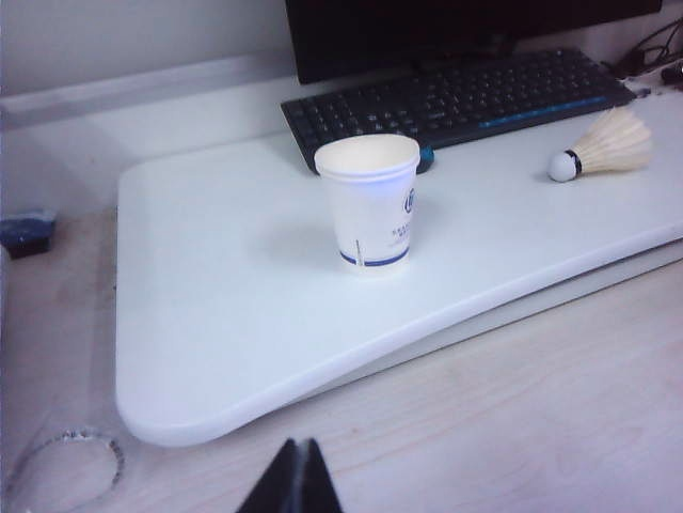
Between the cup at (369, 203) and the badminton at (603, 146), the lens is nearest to the cup.
